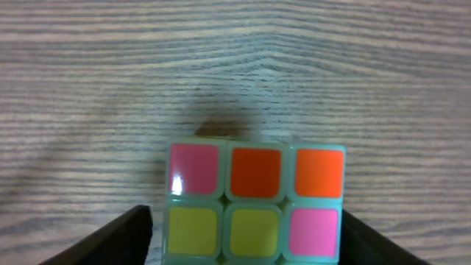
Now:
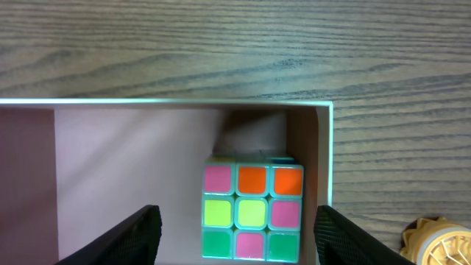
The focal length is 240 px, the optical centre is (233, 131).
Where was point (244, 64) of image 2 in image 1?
out of view
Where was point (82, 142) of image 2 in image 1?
out of view
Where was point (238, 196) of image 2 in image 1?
moved
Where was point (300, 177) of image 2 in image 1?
moved
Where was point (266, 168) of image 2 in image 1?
moved
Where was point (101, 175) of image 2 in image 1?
out of view
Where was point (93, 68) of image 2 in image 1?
out of view
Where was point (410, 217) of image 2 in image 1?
out of view
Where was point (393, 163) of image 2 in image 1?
out of view
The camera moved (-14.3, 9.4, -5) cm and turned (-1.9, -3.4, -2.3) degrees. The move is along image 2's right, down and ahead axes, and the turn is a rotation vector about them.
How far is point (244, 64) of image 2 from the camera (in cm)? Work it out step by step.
Same point in image 1: out of view, so can't triangulate
Depth by eye ≈ 18.5 cm
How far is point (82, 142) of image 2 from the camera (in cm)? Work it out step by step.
Same point in image 1: out of view, so can't triangulate
Depth by eye ≈ 19.2 cm
